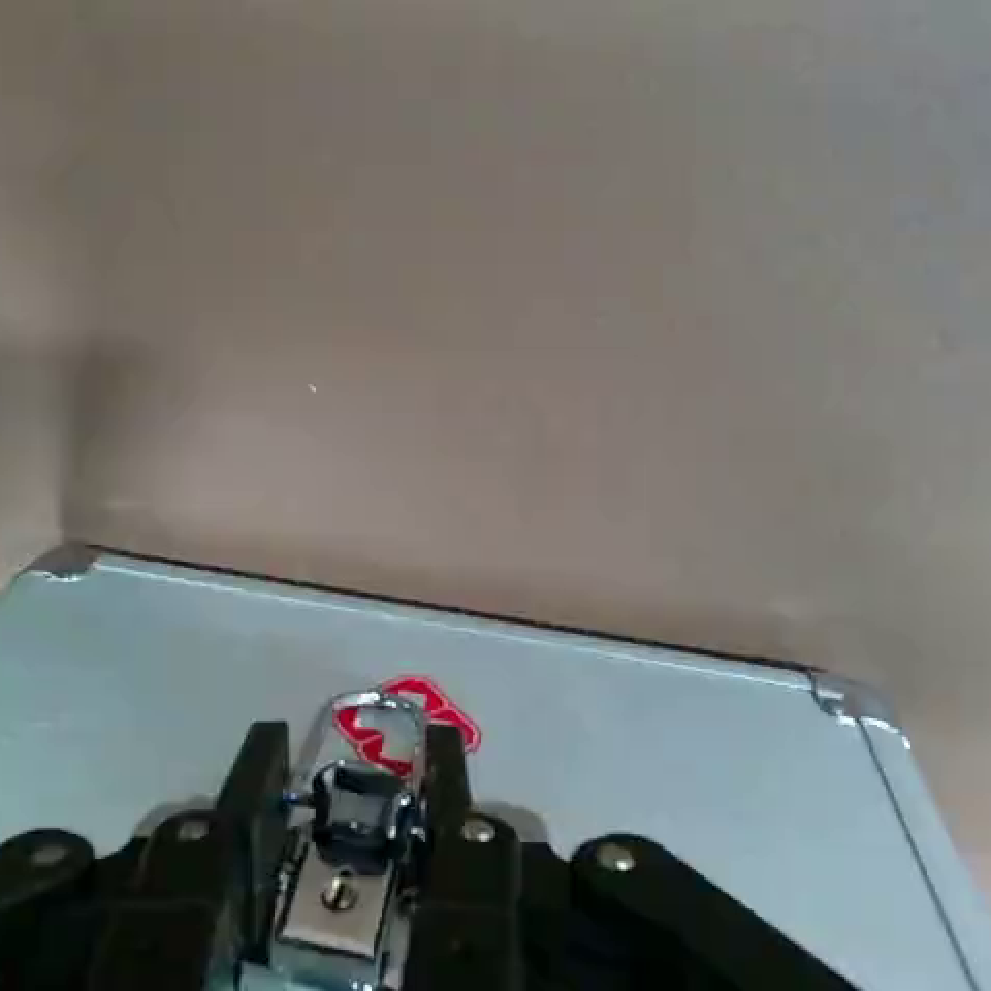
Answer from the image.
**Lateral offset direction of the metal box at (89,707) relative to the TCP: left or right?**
Left.

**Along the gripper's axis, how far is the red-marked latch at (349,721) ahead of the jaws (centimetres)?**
3 centimetres.

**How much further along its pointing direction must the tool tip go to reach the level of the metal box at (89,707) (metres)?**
0.03 metres.

